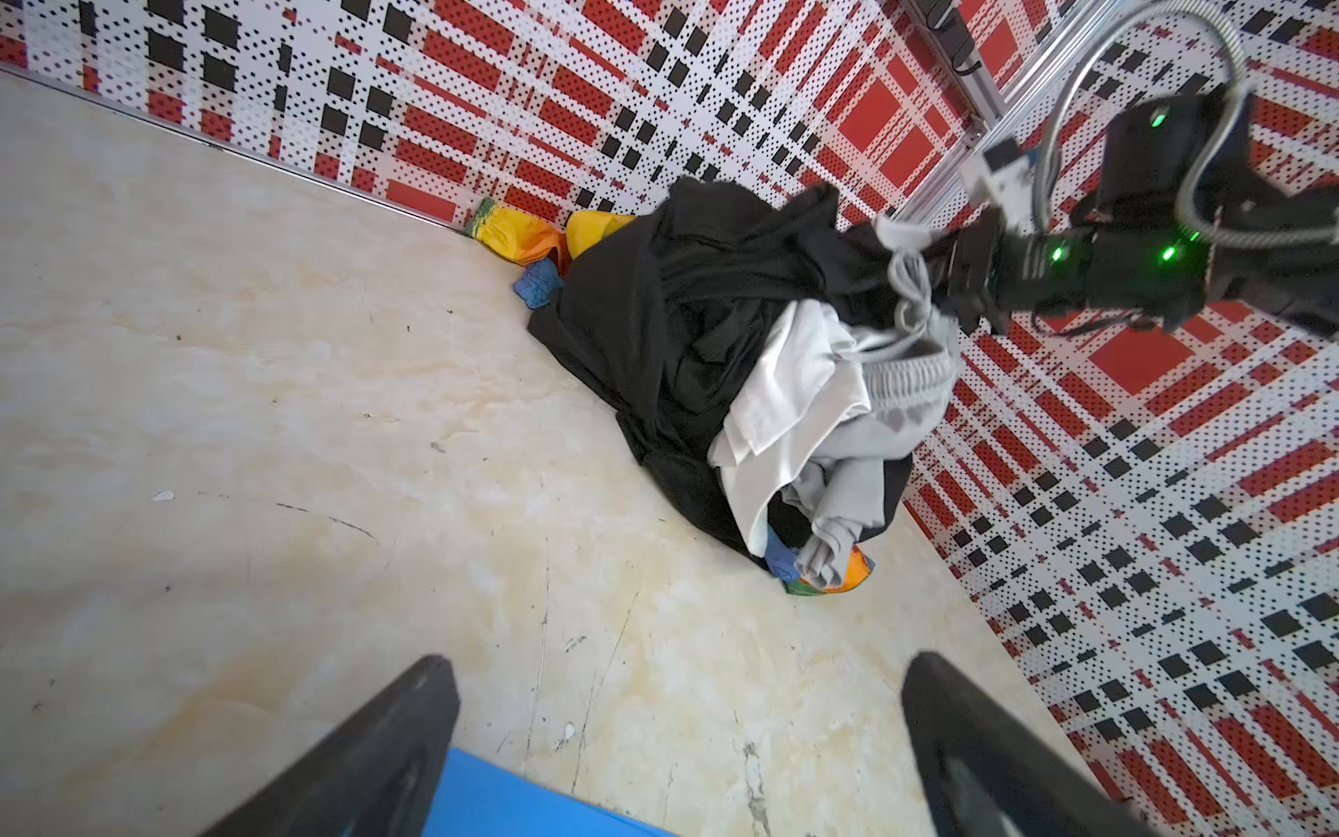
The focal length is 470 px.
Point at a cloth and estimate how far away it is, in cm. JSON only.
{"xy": [676, 294], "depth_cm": 42.6}
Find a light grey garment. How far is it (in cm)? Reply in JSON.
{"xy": [909, 358], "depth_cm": 38.9}
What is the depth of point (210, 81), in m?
0.398
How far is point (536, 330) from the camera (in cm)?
46.2
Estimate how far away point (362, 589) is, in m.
0.241
